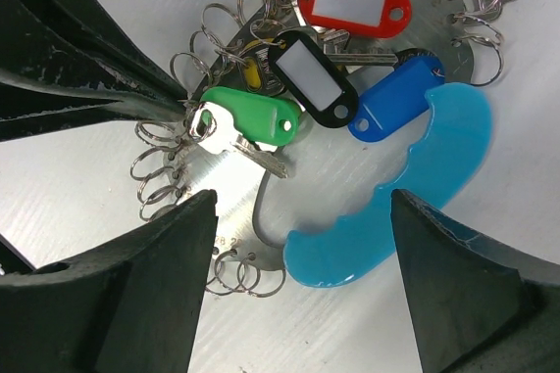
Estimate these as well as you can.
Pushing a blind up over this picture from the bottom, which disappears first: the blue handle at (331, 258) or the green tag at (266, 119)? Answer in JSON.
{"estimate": "the blue handle"}
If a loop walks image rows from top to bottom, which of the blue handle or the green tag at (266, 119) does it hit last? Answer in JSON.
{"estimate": "the blue handle"}
